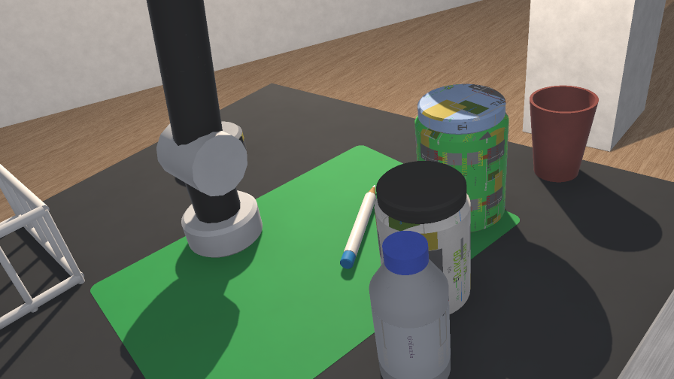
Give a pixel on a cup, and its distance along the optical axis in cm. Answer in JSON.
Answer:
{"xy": [560, 130], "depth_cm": 55.5}

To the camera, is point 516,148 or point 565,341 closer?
point 565,341

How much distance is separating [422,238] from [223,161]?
0.777 ft

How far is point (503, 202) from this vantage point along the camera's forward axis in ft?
1.787

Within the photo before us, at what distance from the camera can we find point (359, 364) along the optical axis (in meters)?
0.431

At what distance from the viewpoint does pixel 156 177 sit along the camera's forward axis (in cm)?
72.7

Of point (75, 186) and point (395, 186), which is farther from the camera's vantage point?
point (75, 186)

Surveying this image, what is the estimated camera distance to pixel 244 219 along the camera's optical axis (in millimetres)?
558

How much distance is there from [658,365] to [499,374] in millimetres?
108

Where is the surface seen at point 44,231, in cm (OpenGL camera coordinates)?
(-30.2, -4.3, -56.2)

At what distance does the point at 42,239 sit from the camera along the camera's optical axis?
60.9 cm

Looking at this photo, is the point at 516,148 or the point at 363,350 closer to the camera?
the point at 363,350

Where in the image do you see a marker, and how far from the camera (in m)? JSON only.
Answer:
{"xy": [358, 229], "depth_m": 0.553}

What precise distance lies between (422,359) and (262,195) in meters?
0.331

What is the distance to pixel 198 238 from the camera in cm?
55.1

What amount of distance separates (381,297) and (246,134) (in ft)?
1.593

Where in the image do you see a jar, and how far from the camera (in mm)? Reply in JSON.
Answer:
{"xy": [468, 143], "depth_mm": 483}

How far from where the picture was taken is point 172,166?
0.526 meters

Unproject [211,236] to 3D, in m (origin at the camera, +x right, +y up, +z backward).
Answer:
(-0.126, -0.047, -0.546)

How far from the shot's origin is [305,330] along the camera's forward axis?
1.533 feet
